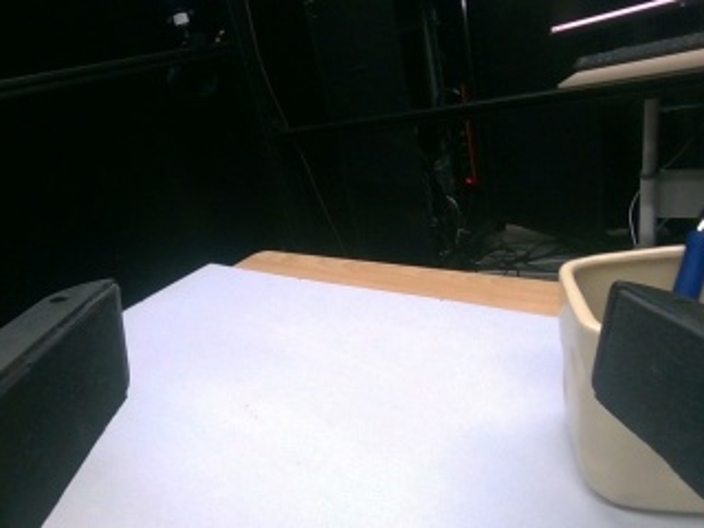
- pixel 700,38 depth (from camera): 46.3 inches
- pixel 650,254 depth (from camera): 10.5 inches
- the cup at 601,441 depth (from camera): 9.4 inches
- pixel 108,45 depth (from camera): 47.1 inches
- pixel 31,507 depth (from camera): 2.3 inches
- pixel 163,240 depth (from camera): 53.1 inches
